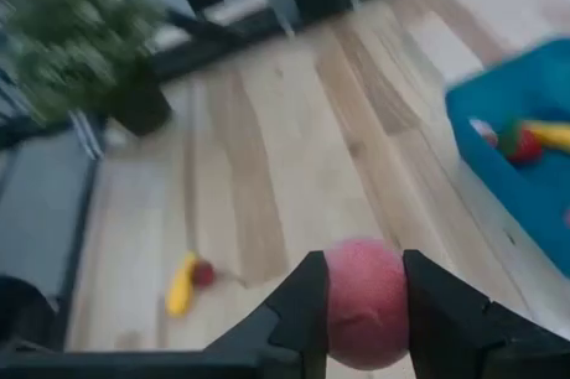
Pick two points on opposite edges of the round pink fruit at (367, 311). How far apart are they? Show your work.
Actual size ≈ 3.1 cm
Edges: (365, 239), (369, 369)
Apparent size = √((369 − 365)² + (369 − 239)²) = 130 px
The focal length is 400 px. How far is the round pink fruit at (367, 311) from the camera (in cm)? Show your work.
Distance = focal length × actual size / apparent size = 400 × 3.1 / 130 = 9.5 cm
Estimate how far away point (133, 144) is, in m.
0.56
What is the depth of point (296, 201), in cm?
40.7
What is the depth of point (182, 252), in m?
0.41
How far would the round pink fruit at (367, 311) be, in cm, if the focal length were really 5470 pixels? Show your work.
Distance = focal length × actual size / apparent size = 5470 × 3.1 / 130 = 130.4 cm
